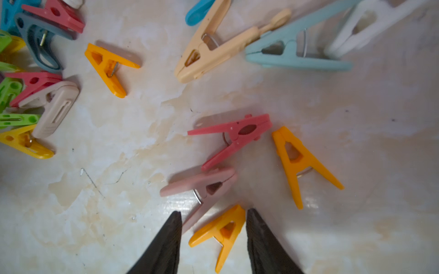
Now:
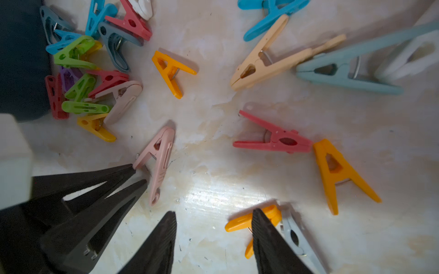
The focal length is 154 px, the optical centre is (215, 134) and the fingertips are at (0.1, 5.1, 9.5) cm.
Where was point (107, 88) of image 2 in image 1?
[32, 93]
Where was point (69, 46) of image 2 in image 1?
out of view
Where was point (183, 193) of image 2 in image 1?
[139, 208]
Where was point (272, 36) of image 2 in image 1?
[215, 16]
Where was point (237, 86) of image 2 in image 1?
[183, 76]
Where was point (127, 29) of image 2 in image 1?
[50, 19]
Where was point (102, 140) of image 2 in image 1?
[35, 158]
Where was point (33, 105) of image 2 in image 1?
out of view
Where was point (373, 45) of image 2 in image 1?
[317, 16]
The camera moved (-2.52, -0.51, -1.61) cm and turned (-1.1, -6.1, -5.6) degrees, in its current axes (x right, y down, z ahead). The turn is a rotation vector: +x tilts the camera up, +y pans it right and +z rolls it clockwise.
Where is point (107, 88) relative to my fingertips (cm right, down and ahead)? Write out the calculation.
In image 1: (32, 93)
Lens distortion: small
With the camera's turn undone = (32, 93) rotated by (1.1, 6.1, 5.6) degrees = (71, 79)
Shift in x = 71 − 107 = -36 px
Pixels from centre = 71 − 215 = -144 px
Depth = (focal length × move right − pixels from centre × move ahead) / shift = (154 × (-2.52) − (-144) × (-1.61)) / (-36) = (-388.08 − 231.84) / (-36) = -619.92 / (-36) = 17.2 cm
Right of the camera ≈ -12.1 cm
Down from the camera ≈ -4.8 cm
From the fingertips = (right, down, depth) − fingertips = (-12.1, -4.8, 17.2) − (0.1, 5.1, 9.5) = (-12.2, -9.9, 7.7) cm
Between the fingers? no
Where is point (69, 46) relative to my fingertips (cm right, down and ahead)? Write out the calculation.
In image 1: out of view, so can't triangulate
Depth ≈ 16.8 cm
Right of the camera ≈ -15.9 cm
Down from the camera ≈ -9.0 cm
From the fingertips = (right, down, depth) − fingertips = (-15.9, -9.0, 16.8) − (0.1, 5.1, 9.5) = (-16.0, -14.1, 7.3) cm
Between the fingers? no
